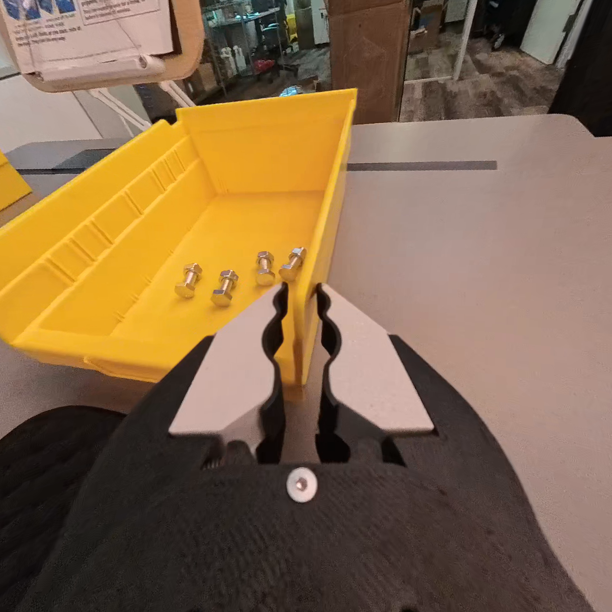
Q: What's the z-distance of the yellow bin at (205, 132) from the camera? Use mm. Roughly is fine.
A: About 312 millimeters.
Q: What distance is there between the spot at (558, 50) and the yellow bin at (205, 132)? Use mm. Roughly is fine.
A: About 4275 millimeters.
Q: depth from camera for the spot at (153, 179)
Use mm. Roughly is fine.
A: About 271 millimeters.
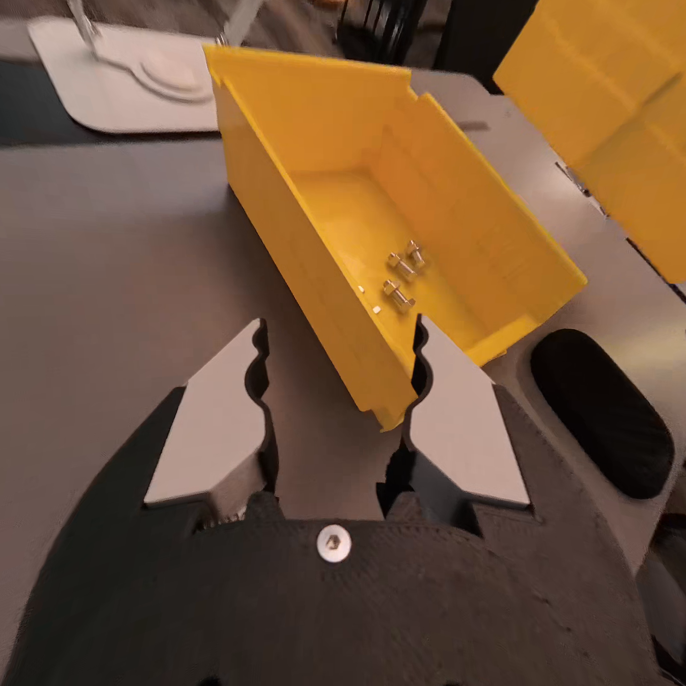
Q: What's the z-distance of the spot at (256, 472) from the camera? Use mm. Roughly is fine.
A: About 71 millimeters.
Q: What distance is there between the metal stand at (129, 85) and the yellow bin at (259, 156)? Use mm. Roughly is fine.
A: About 239 millimeters.
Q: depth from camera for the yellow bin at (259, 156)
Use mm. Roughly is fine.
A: About 194 millimeters.
